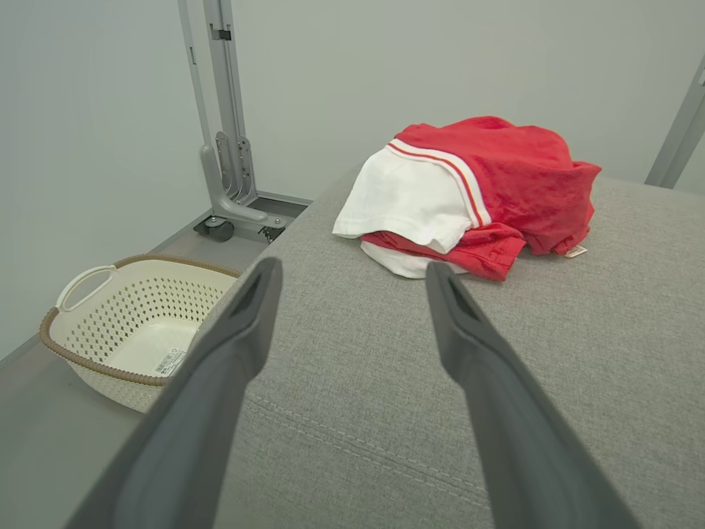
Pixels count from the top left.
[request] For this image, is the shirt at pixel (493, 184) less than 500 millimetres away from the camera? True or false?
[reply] true
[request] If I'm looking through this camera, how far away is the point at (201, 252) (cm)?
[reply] 89.3
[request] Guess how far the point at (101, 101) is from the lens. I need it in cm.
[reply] 57.9
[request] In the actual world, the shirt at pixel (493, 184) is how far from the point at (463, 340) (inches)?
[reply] 9.6
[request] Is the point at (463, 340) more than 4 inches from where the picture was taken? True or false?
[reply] false
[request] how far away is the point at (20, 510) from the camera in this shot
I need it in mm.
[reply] 404
